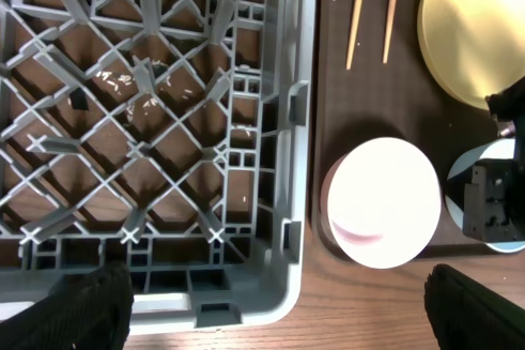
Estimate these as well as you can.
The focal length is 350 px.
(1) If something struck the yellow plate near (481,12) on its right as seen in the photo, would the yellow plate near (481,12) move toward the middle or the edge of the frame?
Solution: the middle
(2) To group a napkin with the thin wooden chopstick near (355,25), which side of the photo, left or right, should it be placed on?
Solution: right
